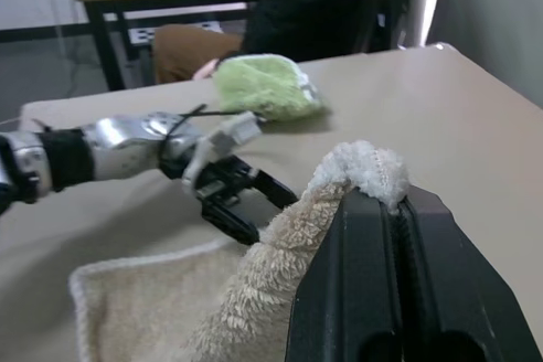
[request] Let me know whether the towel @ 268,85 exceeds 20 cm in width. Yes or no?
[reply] no
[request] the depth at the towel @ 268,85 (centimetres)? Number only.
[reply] 61.1
